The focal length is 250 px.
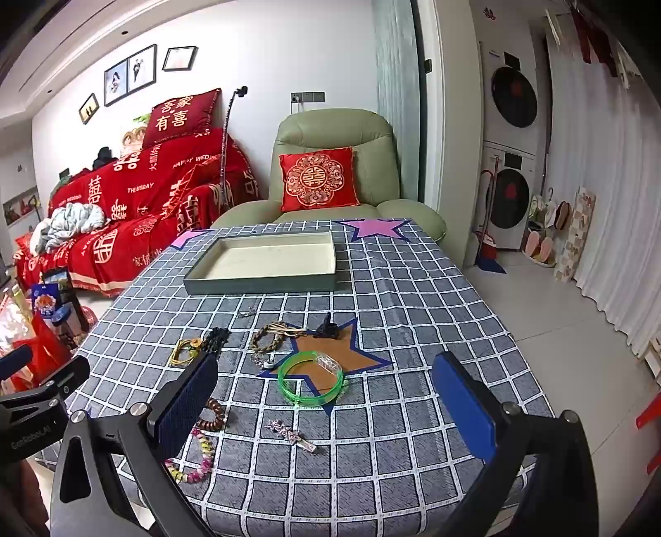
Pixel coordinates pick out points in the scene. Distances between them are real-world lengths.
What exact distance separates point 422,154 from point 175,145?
5.680ft

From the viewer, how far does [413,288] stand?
44.4cm

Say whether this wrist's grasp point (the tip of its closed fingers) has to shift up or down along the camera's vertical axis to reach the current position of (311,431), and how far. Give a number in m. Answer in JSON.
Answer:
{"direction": "down", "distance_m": 0.118}

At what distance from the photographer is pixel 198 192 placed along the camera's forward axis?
42.39 inches

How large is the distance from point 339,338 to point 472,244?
1601mm

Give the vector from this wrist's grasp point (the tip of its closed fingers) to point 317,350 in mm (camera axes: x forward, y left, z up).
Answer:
(201, 10, -54)

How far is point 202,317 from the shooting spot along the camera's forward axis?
0.393 m

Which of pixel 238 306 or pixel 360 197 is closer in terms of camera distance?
pixel 238 306

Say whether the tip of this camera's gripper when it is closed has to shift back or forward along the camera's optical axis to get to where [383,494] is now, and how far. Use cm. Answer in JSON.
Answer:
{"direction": "forward", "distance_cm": 3.7}

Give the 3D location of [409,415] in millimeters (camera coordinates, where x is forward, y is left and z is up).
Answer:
(238, -93, -145)

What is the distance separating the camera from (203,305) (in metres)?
0.421

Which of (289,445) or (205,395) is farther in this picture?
(289,445)

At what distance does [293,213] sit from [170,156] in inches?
46.78

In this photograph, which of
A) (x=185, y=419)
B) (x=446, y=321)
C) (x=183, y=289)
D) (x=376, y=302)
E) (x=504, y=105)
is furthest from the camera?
(x=504, y=105)

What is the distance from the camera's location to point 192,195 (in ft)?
3.500

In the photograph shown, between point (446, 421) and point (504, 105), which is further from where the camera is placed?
point (504, 105)

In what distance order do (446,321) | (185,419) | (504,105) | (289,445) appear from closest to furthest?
(185,419)
(289,445)
(446,321)
(504,105)

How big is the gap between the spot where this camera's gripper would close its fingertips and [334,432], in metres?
0.155

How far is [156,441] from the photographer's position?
0.053m

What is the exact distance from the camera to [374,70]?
4.793 feet

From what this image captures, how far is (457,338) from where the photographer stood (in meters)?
0.328

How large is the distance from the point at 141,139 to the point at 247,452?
2.382 metres

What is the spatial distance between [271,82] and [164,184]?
3.718 feet

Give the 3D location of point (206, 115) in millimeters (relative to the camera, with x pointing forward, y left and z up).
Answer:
(1457, 877, 1251)

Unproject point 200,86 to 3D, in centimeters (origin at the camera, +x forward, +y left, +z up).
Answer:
(142.9, 100.9, 159.9)

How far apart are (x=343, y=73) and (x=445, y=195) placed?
4.184ft

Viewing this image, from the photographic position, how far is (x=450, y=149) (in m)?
1.120
